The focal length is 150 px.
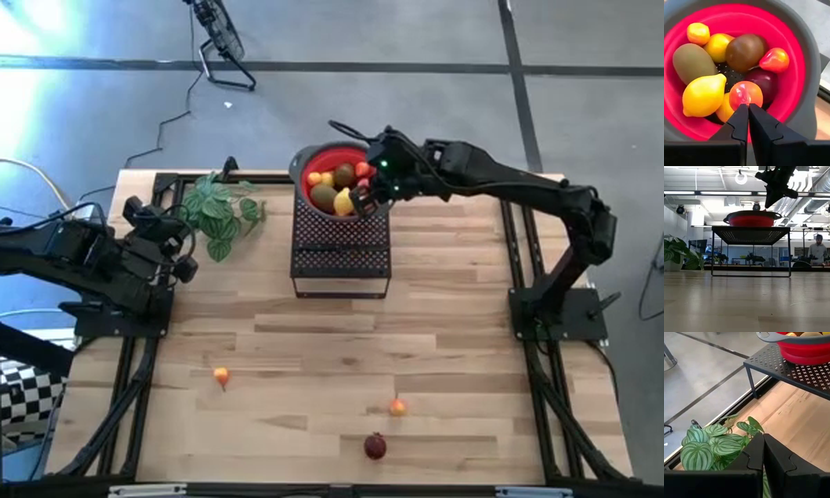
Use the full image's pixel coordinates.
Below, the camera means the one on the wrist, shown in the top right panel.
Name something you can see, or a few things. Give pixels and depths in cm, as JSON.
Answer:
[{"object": "red bowl", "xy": [795, 50], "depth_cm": 18.1}]

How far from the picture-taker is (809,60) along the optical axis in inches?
6.54

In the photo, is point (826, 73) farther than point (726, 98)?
Yes

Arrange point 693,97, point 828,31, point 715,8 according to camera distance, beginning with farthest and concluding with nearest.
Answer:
1. point 828,31
2. point 715,8
3. point 693,97

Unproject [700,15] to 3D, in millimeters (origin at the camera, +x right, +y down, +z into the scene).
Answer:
(-64, -92, 198)

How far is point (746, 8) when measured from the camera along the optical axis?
0.20 m

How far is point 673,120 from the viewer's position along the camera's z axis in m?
0.16

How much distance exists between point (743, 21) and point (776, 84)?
3.94 inches

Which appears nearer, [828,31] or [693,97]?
[693,97]

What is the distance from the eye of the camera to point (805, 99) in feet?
0.49

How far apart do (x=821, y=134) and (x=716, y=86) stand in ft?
0.94

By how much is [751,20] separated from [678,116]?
0.516ft

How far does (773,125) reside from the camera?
0.235ft

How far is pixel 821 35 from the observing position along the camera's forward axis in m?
1.44

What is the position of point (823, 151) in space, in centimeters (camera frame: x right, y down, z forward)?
(1.8, 1.6, 3.7)

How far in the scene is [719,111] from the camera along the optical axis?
7.15 inches

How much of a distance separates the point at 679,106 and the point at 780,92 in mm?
126

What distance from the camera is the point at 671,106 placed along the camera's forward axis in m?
0.17
